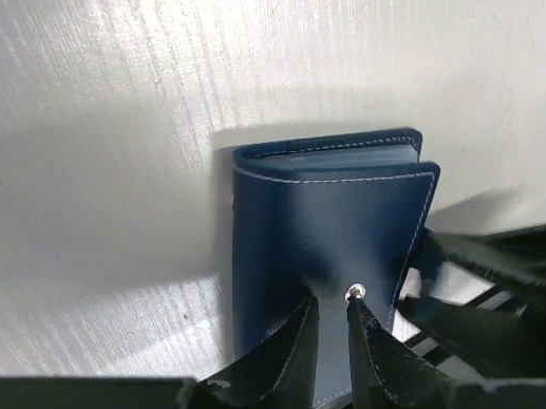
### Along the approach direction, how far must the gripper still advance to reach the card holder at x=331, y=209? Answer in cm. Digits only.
1.7

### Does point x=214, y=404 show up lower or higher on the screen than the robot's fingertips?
lower

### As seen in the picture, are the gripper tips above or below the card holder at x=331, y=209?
below

